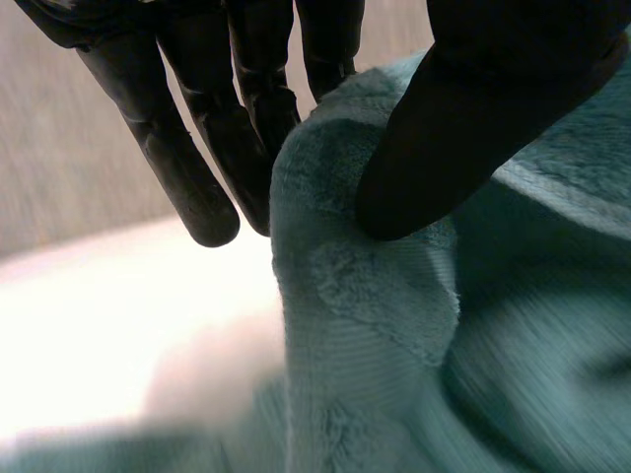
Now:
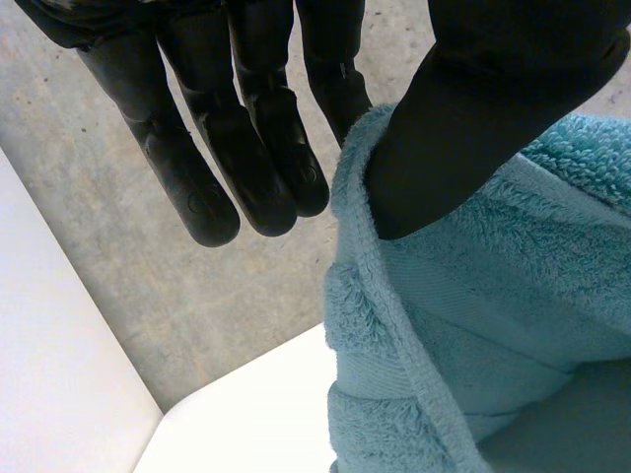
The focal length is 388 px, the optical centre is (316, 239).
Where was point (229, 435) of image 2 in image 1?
[41, 295]
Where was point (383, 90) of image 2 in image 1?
out of view
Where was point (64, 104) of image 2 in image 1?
out of view
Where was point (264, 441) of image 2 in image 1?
[77, 305]
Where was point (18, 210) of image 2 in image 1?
out of view
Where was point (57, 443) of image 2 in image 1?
out of view
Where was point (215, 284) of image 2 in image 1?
[78, 132]
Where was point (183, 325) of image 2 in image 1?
[26, 172]
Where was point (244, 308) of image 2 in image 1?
[109, 171]
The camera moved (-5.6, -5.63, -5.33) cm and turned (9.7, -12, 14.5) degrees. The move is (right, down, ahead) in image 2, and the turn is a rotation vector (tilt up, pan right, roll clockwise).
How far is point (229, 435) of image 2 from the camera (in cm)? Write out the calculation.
Match in image 1: (41, 295)
Lens distortion: small
Without the rotation = (41, 295) rotated by (-9.7, 12, -14.5) degrees = (166, 408)
Parallax in x = 166 - 229 = -63 px
Pixels from centre = 166 - 316 = -150 px
Depth = (focal length * move right - pixels from centre * move ahead) / parallax = (388 * (-5.6) - (-150) * (-5.33)) / (-63) = (-2172.8 - 799.5) / (-63) = -2972.3 / (-63) = 47.2 cm
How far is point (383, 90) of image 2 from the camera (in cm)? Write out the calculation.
Match in image 1: out of view, so can't triangulate
Depth: about 66.3 cm
